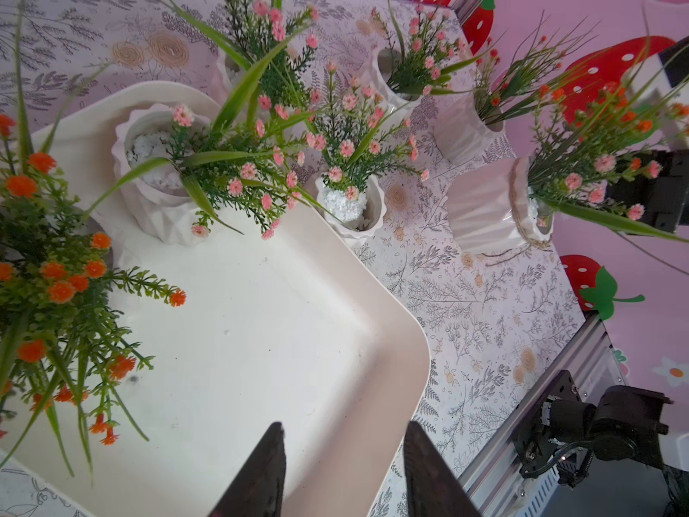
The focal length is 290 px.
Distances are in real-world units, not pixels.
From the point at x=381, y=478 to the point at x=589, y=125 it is 33.3 centimetres.
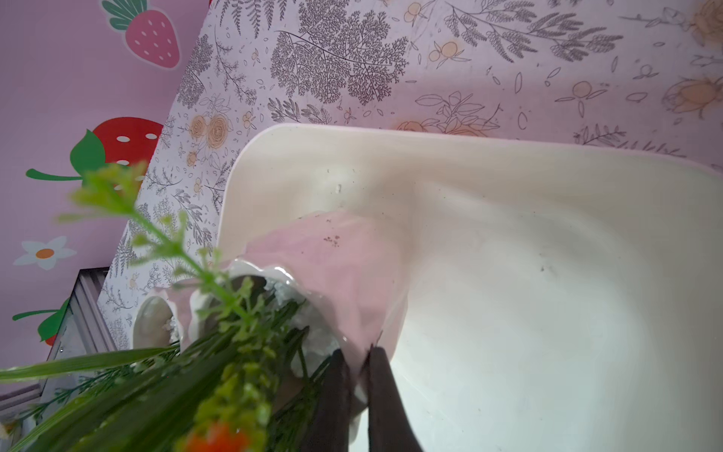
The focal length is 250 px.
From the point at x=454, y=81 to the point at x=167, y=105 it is 44.9 centimetres.
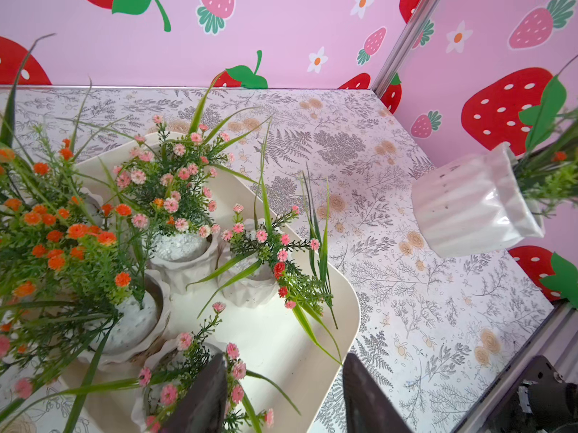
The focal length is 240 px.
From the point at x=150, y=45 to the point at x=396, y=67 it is 67.4 centimetres.
